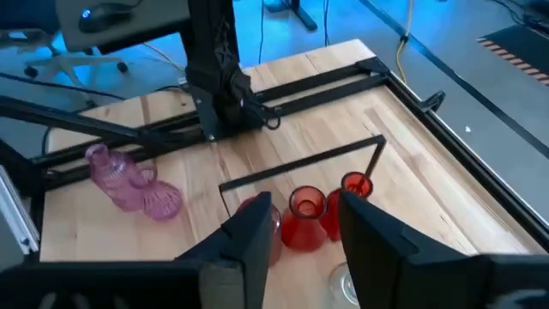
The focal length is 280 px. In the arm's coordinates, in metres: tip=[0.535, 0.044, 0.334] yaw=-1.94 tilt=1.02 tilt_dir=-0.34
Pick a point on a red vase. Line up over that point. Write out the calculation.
Red vase: at (304, 232)
Going straight down, the gripper lands: below the picture
Error right in the picture ≈ 0.009 m
Error up in the picture ≈ 0.081 m
Picture right, in the arm's axes = (cos(yaw), sin(yaw)) = (cos(-1.94), sin(-1.94)) = (-0.361, -0.933)
Picture up, in the arm's axes = (-sin(yaw), cos(yaw)) = (0.933, -0.361)
Move = error right × picture right + error up × picture up = 0.009 × (-0.361, -0.933) + 0.081 × (0.933, -0.361) = (0.072, -0.038) m
New position = tip + move = (0.535, 0.044) + (0.072, -0.038) = (0.607, 0.006) m
Length of the move = √(0.072² + (-0.038)²) = 0.081 m
Lined up already (within 0.02 m)? 0.081 ≥ 0.02, so no
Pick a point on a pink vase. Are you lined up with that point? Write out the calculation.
Pink vase: at (113, 167)
Going straight down, the gripper lands: below the picture
Error right in the picture ≈ -0.263 m
Error up in the picture ≈ 0.178 m
Picture right, in the arm's axes = (cos(yaw), sin(yaw)) = (cos(-1.94), sin(-1.94)) = (-0.361, -0.933)
Picture up, in the arm's axes = (-sin(yaw), cos(yaw)) = (0.933, -0.361)
Move = error right × picture right + error up × picture up = -0.263 × (-0.361, -0.933) + 0.178 × (0.933, -0.361) = (0.261, 0.181) m
New position = tip + move = (0.535, 0.044) + (0.261, 0.181) = (0.796, 0.225) m
Length of the move = √(0.261² + 0.181²) = 0.318 m
Lined up (within 0.02 m)? 0.318 ≥ 0.02, so no
